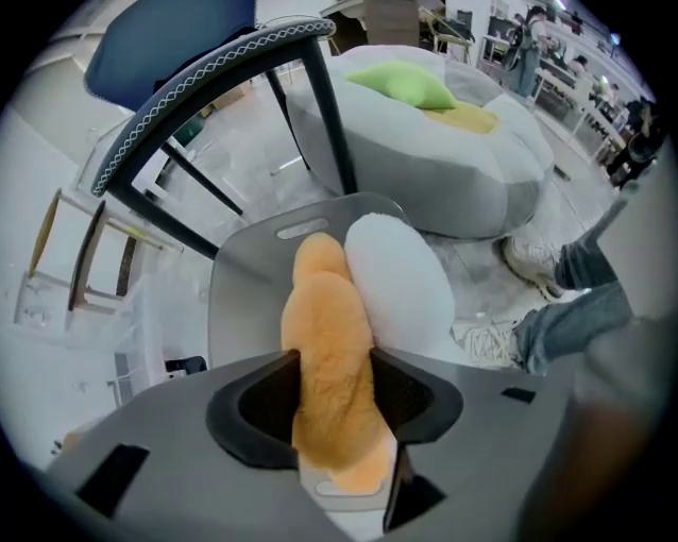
Q: Which is closest to the camera between pixel (x=411, y=156) and pixel (x=264, y=200)?
A: pixel (x=411, y=156)
Q: Can you tell how far pixel (x=292, y=158) is from the camera (metres)? Number only.
A: 0.588
Q: Tell me how far into the scene pixel (x=438, y=200) sits, measured from the camera. In metres, please. Number only.
A: 0.276
Q: So is pixel (x=317, y=156) further from the camera than 0.13 metres, would you say?
A: yes
Q: Not the pixel distance, the real one: how far is pixel (x=264, y=200) from pixel (x=373, y=180) (metres)? Number only.
A: 0.430
